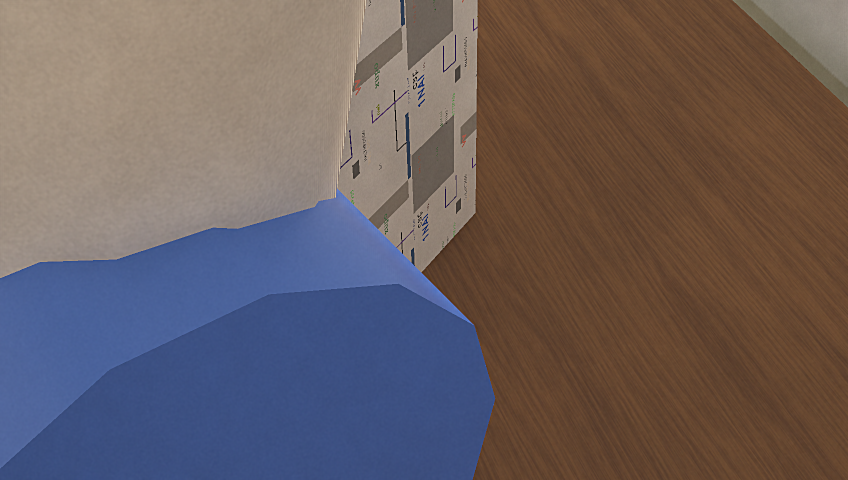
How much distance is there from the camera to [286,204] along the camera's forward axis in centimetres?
17.5

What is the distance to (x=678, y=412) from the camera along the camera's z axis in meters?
0.42

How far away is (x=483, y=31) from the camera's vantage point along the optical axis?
609 millimetres

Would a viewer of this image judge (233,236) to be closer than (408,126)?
Yes

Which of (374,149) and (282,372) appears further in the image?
(374,149)

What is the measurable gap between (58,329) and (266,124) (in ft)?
0.13

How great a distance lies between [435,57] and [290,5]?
0.874 feet

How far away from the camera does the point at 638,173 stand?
0.52m

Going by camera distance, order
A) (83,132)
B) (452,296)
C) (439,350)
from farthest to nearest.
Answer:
1. (452,296)
2. (439,350)
3. (83,132)

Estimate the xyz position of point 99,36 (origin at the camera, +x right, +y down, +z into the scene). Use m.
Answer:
(-0.040, -0.025, 0.140)

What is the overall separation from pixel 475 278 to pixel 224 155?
1.047 feet

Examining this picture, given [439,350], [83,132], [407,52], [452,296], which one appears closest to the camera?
[83,132]

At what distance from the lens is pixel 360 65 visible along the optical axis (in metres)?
0.37

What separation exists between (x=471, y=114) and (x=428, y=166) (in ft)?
0.11

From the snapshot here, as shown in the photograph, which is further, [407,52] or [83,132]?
[407,52]

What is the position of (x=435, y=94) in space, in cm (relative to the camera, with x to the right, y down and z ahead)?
(0.4, -5.5, 42.6)

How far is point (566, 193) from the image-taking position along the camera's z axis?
510 millimetres

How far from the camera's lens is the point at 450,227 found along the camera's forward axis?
1.585ft

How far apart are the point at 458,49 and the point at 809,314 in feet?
0.58

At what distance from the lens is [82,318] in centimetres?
15.2

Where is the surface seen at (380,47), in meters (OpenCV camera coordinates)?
(-0.015, -0.064, 0.379)

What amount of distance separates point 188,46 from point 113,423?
51mm

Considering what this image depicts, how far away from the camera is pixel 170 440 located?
0.16m
